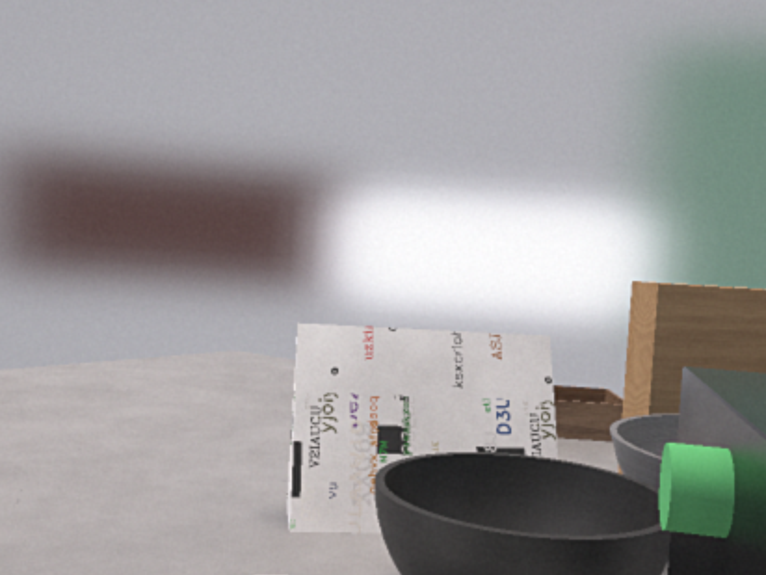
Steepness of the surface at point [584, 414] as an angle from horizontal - 90 degrees
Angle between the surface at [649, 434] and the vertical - 18 degrees
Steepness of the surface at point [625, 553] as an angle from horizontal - 84 degrees
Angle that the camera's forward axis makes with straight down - 88 degrees
